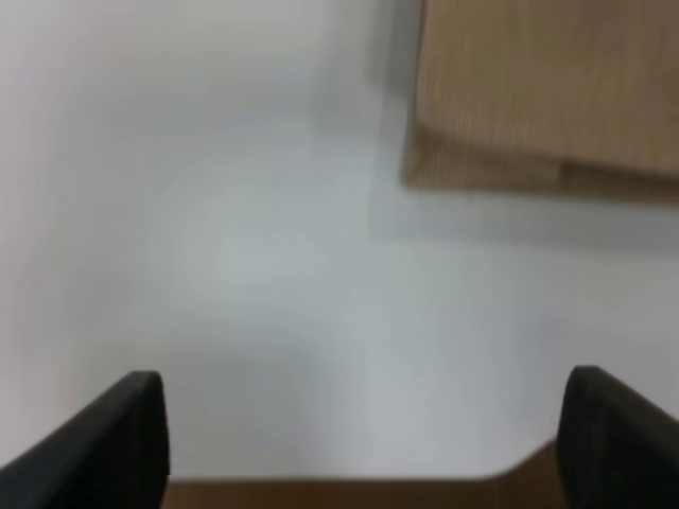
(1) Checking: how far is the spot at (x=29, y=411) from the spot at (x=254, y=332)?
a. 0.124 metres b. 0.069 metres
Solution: a.
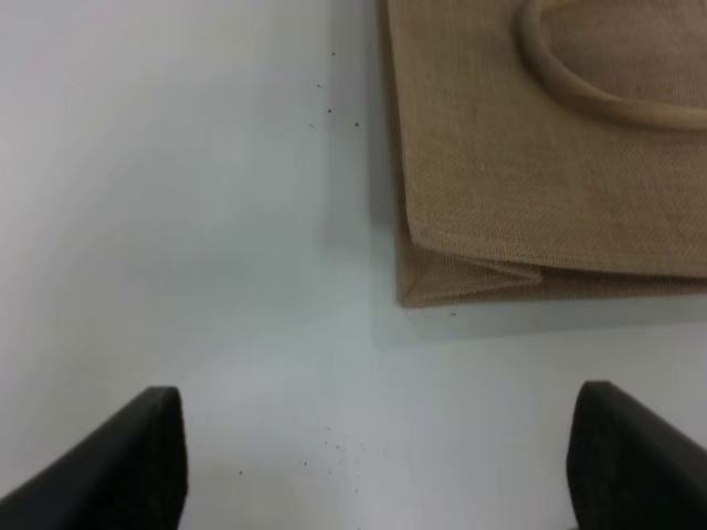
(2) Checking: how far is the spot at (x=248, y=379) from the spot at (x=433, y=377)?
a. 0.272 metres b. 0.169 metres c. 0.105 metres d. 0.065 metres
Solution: c.
